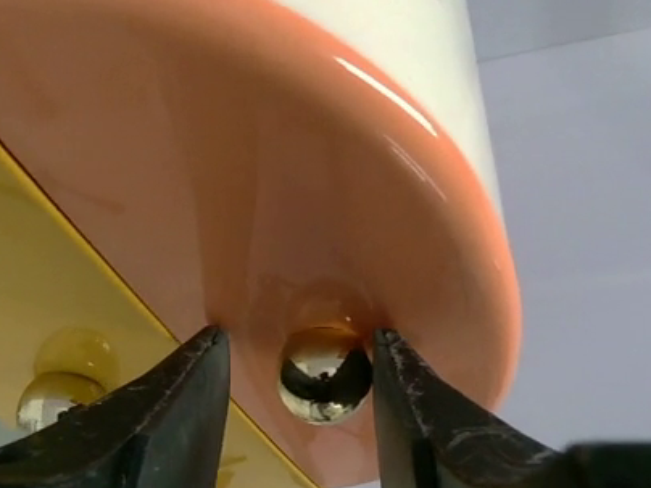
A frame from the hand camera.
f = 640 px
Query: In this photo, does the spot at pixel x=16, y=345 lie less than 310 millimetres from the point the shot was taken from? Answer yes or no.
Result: Yes.
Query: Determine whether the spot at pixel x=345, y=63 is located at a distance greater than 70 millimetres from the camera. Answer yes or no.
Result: Yes.
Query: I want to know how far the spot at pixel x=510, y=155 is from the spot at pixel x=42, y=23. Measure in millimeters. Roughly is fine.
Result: 631 millimetres.
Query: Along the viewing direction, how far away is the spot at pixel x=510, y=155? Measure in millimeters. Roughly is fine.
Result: 672 millimetres.
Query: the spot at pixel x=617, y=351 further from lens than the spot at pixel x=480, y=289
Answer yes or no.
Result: Yes.
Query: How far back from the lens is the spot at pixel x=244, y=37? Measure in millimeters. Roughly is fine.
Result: 91 millimetres.
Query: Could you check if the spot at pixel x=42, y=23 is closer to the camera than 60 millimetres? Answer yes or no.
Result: No.
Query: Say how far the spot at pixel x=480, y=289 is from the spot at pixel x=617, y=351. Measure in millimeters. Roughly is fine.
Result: 570 millimetres.
